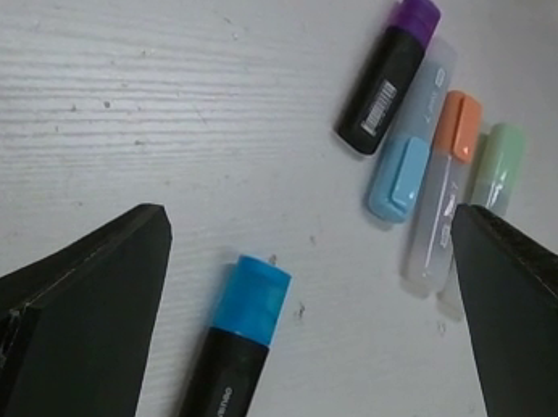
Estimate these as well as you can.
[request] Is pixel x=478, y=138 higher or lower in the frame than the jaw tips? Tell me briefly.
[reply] In the frame, pixel x=478, y=138 appears higher than the jaw tips.
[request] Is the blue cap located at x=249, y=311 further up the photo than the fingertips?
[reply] No.
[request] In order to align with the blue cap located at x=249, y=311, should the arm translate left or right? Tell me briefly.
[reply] The blue cap located at x=249, y=311? left.
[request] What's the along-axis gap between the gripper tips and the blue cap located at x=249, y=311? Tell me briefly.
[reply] Roughly 28 mm.
